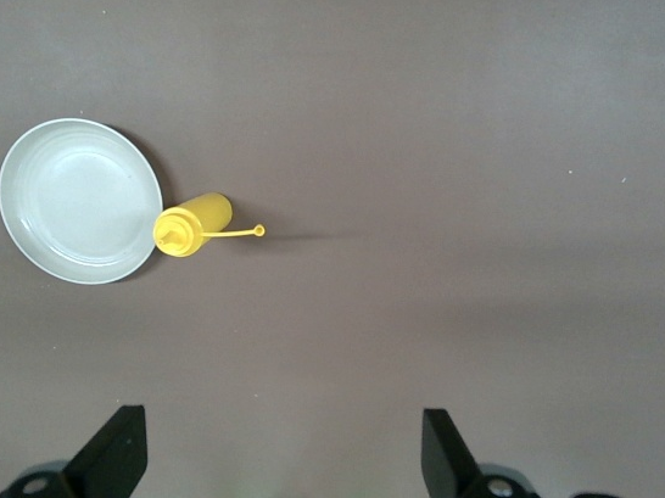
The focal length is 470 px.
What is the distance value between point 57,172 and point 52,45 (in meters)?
0.145

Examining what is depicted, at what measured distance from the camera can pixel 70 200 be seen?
56.6cm

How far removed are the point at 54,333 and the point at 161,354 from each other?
14.6 centimetres

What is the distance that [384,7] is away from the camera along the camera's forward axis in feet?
1.707

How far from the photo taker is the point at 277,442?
2.140ft

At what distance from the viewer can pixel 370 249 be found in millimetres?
585

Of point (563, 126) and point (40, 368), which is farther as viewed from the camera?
point (40, 368)

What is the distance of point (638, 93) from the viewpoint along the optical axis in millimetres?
542

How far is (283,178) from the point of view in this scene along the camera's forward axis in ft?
1.850

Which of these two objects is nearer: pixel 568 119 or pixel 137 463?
pixel 137 463

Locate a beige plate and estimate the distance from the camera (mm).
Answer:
[79,200], 566 mm

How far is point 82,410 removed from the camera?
2.104 feet

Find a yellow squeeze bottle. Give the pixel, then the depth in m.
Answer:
(190, 229), 0.430 m

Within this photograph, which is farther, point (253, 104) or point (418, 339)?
point (418, 339)

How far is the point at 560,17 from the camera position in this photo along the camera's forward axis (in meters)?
0.523

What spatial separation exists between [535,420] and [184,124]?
23.44 inches

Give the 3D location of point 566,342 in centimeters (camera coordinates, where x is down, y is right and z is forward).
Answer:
(12.1, 30.3, 61.5)

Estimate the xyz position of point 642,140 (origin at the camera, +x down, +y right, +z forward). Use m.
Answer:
(-0.127, 0.361, 0.555)

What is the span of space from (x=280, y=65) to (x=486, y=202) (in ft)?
0.955
